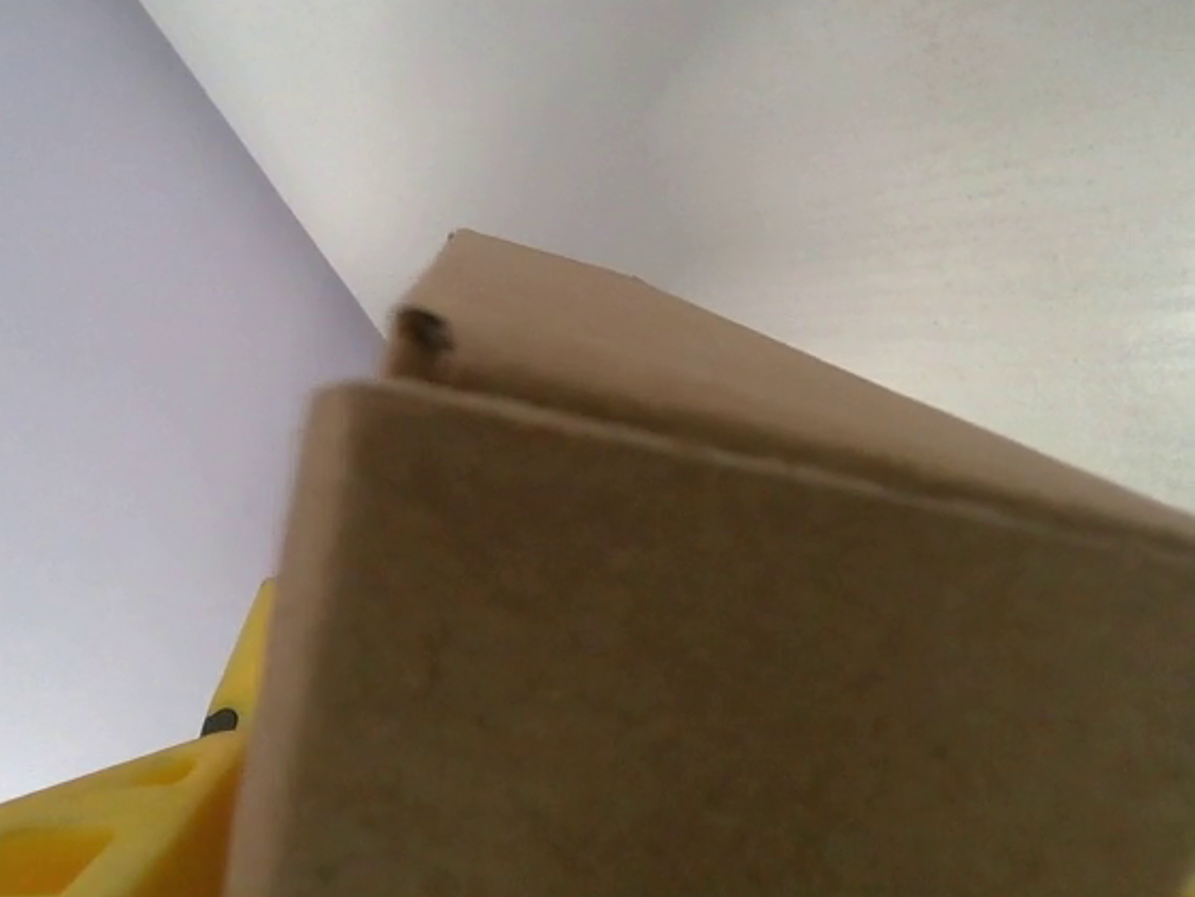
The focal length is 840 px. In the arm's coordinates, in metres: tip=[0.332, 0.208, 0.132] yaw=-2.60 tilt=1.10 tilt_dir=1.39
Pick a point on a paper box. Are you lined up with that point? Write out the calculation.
Paper box: at (727, 685)
Where the gripper would land, going straight down: (1167, 224)
Gap right in the image ≈ 0.005 m (as if seen from straight overhead; perspective puts the point's pixel left of the landing spot)
Gap up in the image ≈ 0.046 m (as if seen from straight overhead; perspective puts the point's pixel below the landing spot)
Image right, in the arm's axes = (cos(yaw), sin(yaw)) = (cos(-2.60), sin(-2.60)) = (-0.857, -0.516)
Image up, in the arm's axes = (-sin(yaw), cos(yaw)) = (0.516, -0.857)
Move = gap right × image right + gap up × image up = 0.005 × (-0.857, -0.516) + 0.046 × (0.516, -0.857) = (0.019, -0.042) m
Target = tip + move = (0.332, 0.208) + (0.019, -0.042) = (0.351, 0.166) m
Distance to move = √(0.019² + (-0.042)²) = 0.046 m
Lined up (within 0.02 m)? 0.046 ≥ 0.02, so no
